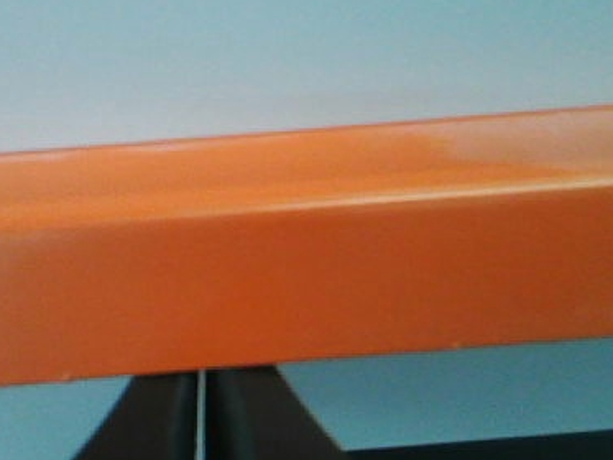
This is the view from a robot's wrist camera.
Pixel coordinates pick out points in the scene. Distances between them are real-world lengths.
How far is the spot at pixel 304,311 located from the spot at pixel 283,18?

I get 5.1 centimetres.

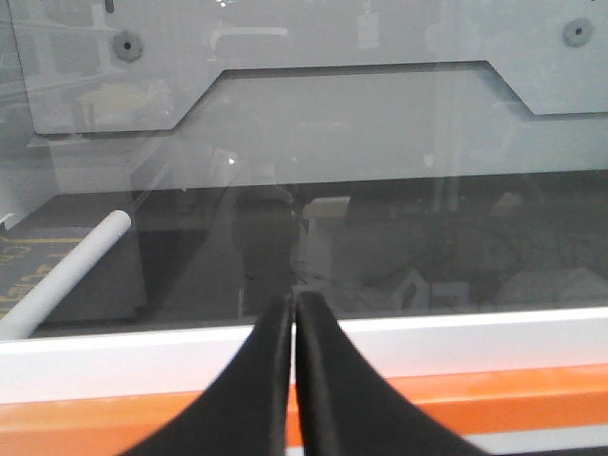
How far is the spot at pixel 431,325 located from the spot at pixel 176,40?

I get 73.2 centimetres.

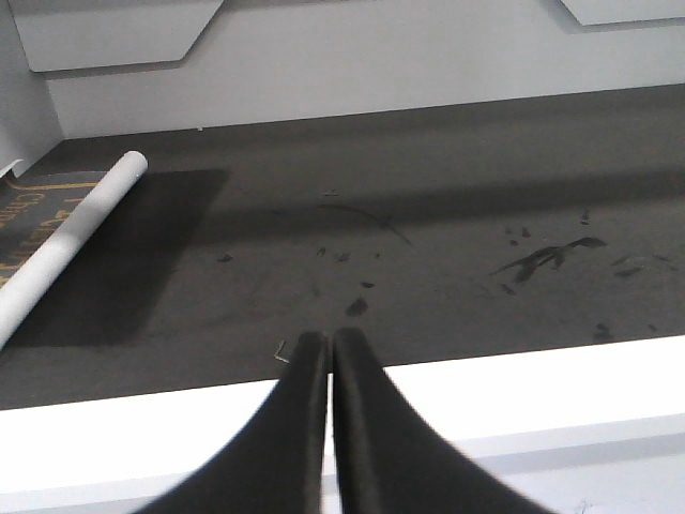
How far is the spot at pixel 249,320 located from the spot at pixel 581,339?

I get 26.3 centimetres.

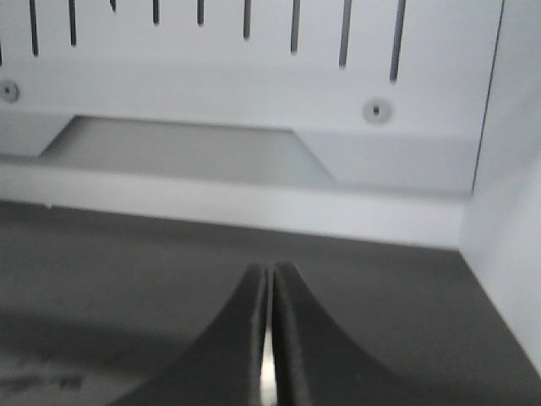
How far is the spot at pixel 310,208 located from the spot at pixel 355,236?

I get 10.9 centimetres.

